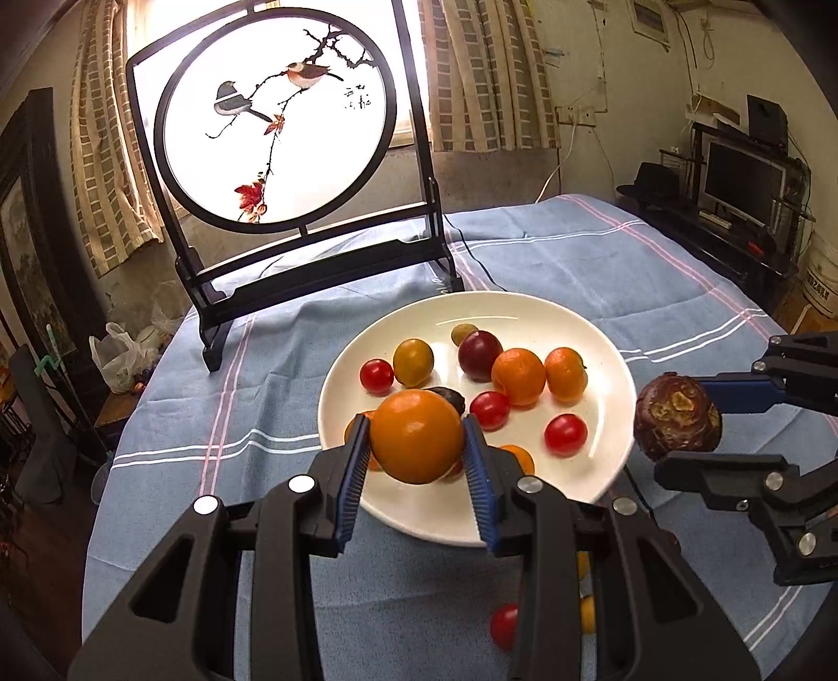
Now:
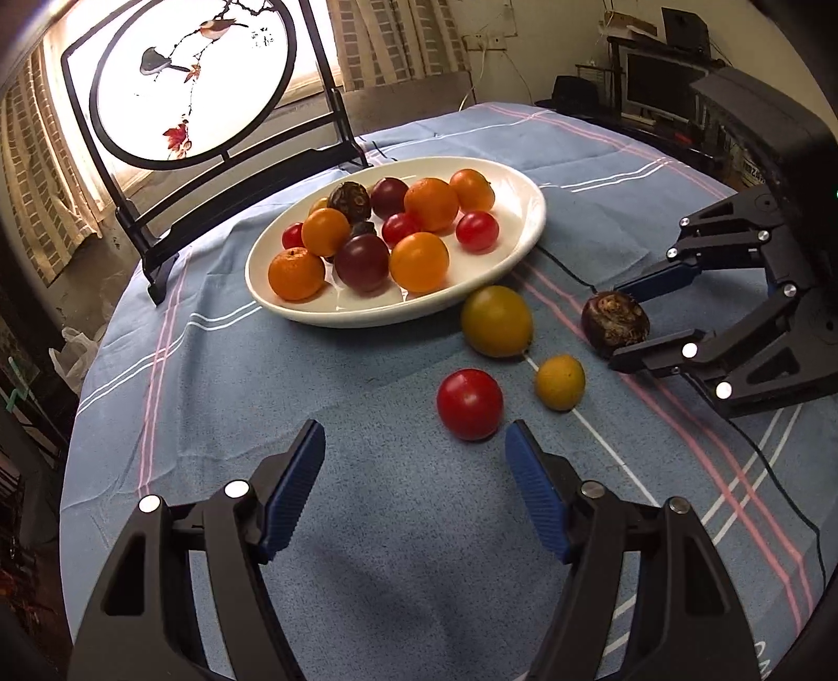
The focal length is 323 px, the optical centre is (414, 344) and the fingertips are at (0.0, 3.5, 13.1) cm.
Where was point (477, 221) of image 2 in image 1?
[569, 429]
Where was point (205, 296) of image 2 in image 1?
[268, 404]
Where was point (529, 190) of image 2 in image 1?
[620, 373]
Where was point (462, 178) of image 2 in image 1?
[559, 362]
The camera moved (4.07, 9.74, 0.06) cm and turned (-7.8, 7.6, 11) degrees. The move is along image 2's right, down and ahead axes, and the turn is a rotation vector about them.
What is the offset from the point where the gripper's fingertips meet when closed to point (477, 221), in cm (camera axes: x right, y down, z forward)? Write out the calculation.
Same point in image 1: (569, 429)
Lens distortion: too large to triangulate
Estimated depth: about 21.2 cm
Right of the camera: about 4.5 cm
Down from the camera: about -8.6 cm
From the fingertips = (right, down, depth) - fingertips = (4.5, -8.6, 21.2) - (0.0, 3.5, 13.1) = (4.5, -12.1, 8.1) cm
Is that point where the fingertips would close? no
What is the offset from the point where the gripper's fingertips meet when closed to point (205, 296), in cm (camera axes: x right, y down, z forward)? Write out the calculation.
Same point in image 1: (268, 404)
Lens distortion: too large to triangulate
Estimated depth: about 26.9 cm
Right of the camera: about -20.7 cm
Down from the camera: about -4.8 cm
From the fingertips = (right, down, depth) - fingertips = (-20.7, -4.8, 26.9) - (0.0, 3.5, 13.1) = (-20.7, -8.3, 13.8) cm
Is that point where the fingertips would close? no
